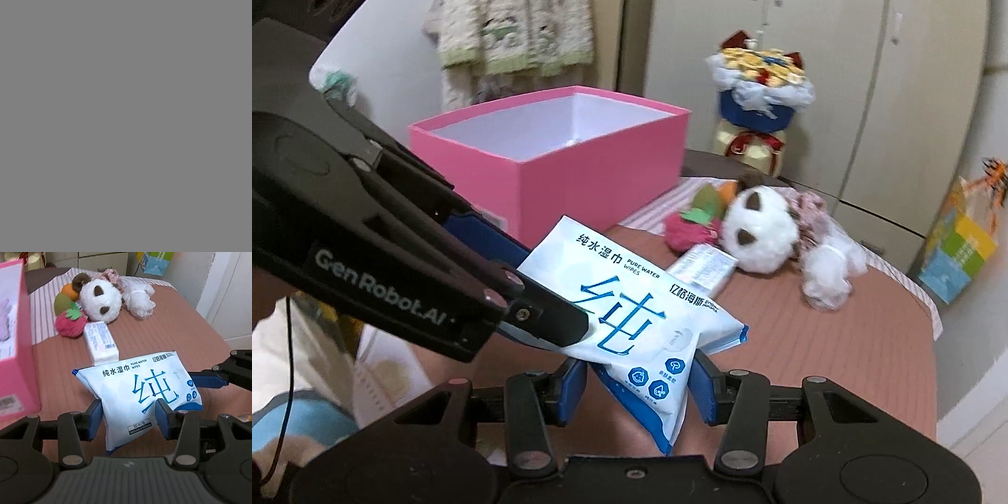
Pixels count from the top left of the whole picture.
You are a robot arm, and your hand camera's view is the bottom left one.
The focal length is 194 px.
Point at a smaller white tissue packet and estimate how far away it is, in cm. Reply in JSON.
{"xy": [101, 340], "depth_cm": 30.7}
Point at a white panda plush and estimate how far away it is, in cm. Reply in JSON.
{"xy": [101, 302], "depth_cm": 32.4}
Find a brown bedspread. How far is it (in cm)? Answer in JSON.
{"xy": [190, 323], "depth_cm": 41.8}
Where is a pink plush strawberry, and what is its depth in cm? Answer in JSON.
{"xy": [70, 323], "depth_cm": 30.7}
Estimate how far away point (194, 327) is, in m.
0.411
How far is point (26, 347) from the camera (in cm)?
23.2
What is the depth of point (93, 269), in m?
1.113
